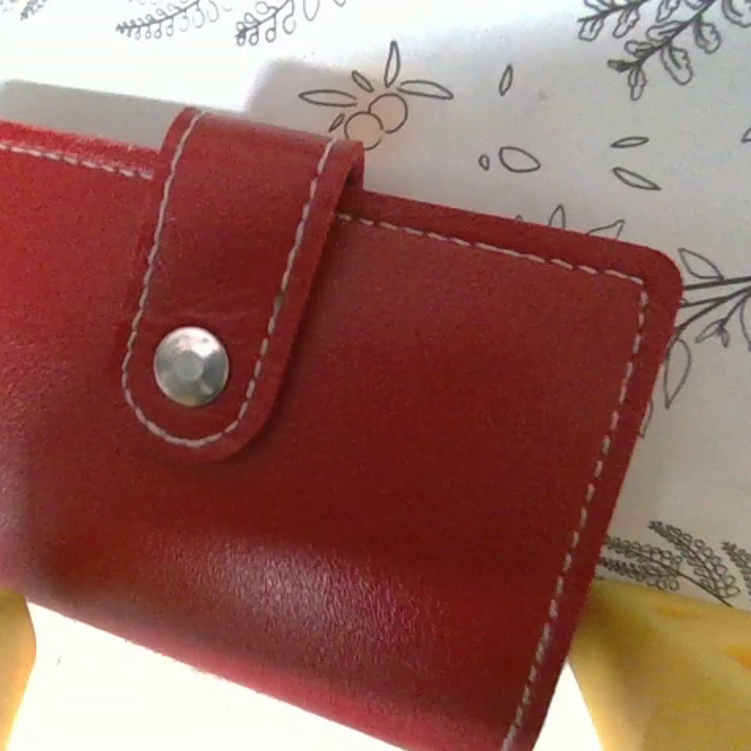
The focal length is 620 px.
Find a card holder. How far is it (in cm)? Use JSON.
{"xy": [415, 442], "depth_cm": 7.4}
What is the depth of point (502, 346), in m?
0.070
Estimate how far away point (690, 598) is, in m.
0.081
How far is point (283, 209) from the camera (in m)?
0.071
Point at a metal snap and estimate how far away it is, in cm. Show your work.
Pixel: (193, 365)
Endpoints: (191, 327), (191, 407)
Span in the image = 407 - 327 = 80 px
Actual span: about 1.0 cm
Depth = focal length * actual span / span in the image = 620 * 1.0 / 80 = 7.8 cm
